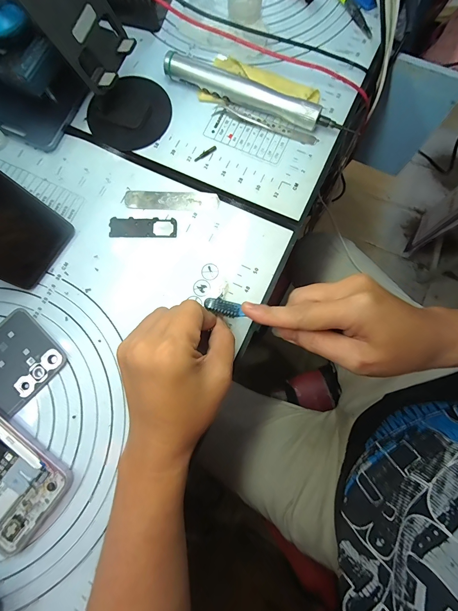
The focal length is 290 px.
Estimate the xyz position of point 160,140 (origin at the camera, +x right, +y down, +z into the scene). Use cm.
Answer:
(-7.4, -17.7, 31.6)

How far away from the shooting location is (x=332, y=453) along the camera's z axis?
43.9 cm

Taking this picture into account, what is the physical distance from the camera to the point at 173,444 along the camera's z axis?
0.678 feet

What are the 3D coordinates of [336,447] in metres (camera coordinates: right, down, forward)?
(0.161, 0.212, 0.441)

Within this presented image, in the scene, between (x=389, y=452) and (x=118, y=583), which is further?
(x=389, y=452)

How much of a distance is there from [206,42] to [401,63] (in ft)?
0.778

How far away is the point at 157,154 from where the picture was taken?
1.028ft

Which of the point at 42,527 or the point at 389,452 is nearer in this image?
the point at 42,527

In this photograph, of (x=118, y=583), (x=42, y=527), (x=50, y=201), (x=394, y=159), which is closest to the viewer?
(x=118, y=583)

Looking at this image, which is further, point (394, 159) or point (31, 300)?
point (394, 159)

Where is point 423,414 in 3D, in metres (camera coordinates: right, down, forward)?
(0.222, 0.124, 0.335)

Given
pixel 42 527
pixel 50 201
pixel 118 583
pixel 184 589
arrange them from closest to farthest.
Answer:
1. pixel 118 583
2. pixel 184 589
3. pixel 42 527
4. pixel 50 201

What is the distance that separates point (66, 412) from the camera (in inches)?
10.52

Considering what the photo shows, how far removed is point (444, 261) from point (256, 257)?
102.1 centimetres

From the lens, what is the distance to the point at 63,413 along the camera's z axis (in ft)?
0.875

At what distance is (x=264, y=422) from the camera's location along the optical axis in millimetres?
493

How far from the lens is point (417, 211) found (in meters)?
1.097

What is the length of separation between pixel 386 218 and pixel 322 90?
2.887 ft

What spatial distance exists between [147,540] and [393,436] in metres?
0.270

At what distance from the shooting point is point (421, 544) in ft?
0.698

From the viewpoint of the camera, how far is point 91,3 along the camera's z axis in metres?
0.238

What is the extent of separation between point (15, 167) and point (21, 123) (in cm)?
4.9
